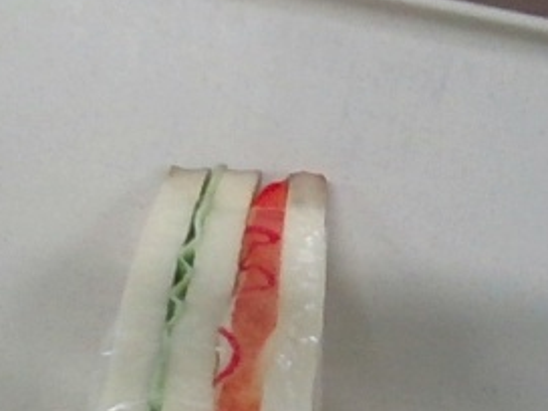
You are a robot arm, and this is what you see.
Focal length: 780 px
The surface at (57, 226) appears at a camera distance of 8.9 in.
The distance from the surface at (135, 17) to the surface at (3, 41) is 1.5 in.
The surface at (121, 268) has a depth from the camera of 8.9 in.
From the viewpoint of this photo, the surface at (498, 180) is 8.7 in away.
